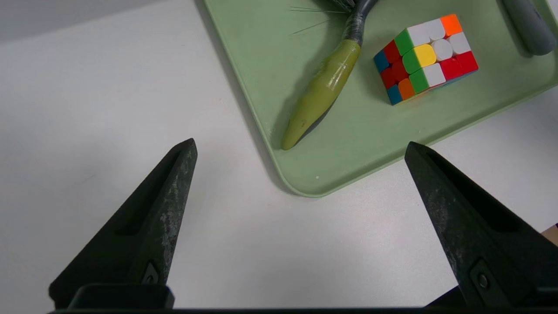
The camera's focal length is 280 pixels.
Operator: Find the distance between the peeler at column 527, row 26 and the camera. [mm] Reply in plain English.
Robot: The depth of the peeler at column 527, row 26 is 313 mm.
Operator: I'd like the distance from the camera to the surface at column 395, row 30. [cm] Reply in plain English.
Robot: The distance between the lens and the surface at column 395, row 30 is 30 cm.
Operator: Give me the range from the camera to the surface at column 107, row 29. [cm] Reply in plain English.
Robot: The surface at column 107, row 29 is at a depth of 25 cm.
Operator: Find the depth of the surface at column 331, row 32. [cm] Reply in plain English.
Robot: From the viewpoint of this photo, the surface at column 331, row 32 is 28 cm away.
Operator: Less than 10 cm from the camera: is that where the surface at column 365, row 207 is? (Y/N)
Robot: N
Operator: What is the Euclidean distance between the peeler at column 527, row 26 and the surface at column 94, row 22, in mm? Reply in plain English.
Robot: The straight-line distance between the peeler at column 527, row 26 and the surface at column 94, row 22 is 448 mm.
